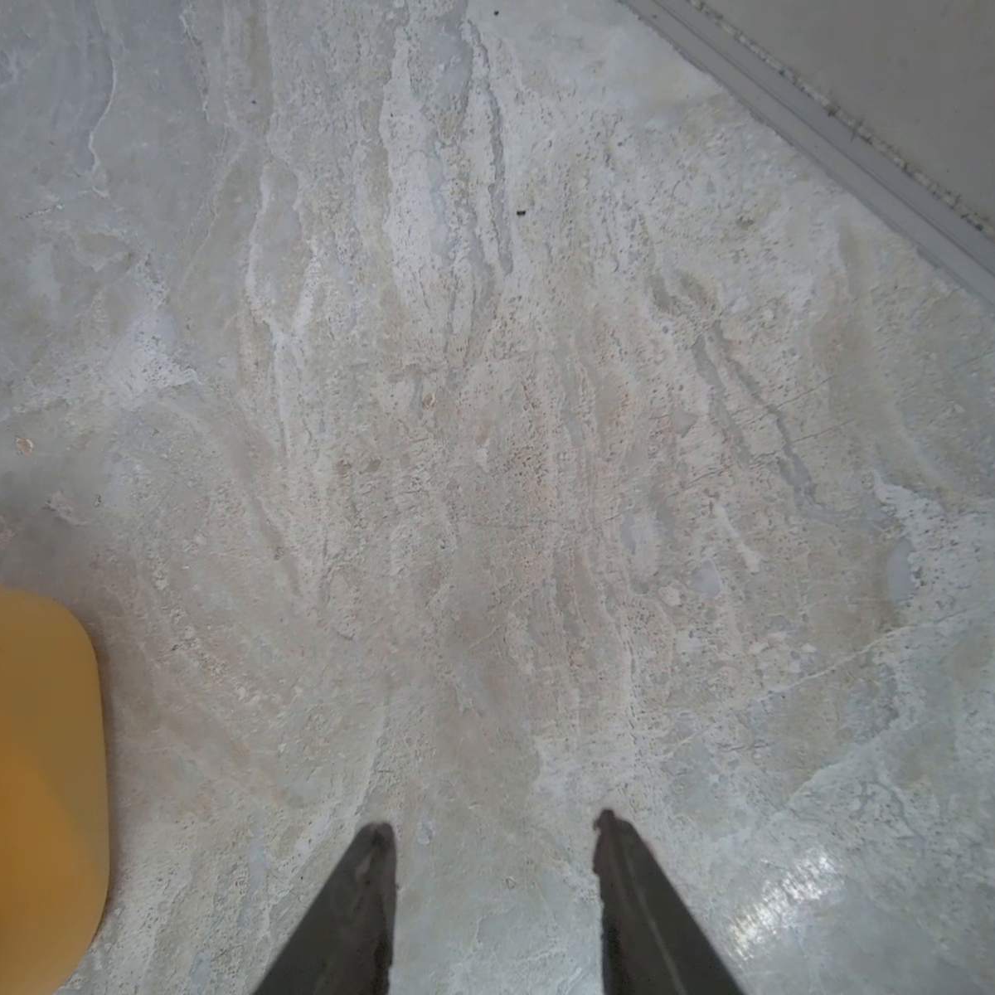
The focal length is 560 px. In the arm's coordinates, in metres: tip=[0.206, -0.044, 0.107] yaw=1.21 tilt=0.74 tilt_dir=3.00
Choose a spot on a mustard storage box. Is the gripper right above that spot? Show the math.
Mustard storage box: at (26, 817)
Where the gripper would land: (553, 762)
Offset right in the picture ~ -0.166 m
Offset up in the picture ~ -0.014 m
Picture right, in the arm's axes = (cos(yaw), sin(yaw)) = (cos(1.21), sin(1.21)) = (0.353, 0.936)
Picture up, in the arm's axes = (-sin(yaw), cos(yaw)) = (-0.936, 0.353)
Move = offset right * picture right + offset up * picture up = -0.166 * (0.353, 0.936) + (-0.014) * (-0.936, 0.353) = (-0.045, -0.160) m
New position = tip + move = (0.206, -0.044) + (-0.045, -0.160) = (0.161, -0.204) m
Distance to move = sqrt((-0.045)**2 + (-0.160)**2) = 0.166 m
Lined up (within 0.02 m)? 0.166 >= 0.02, so no
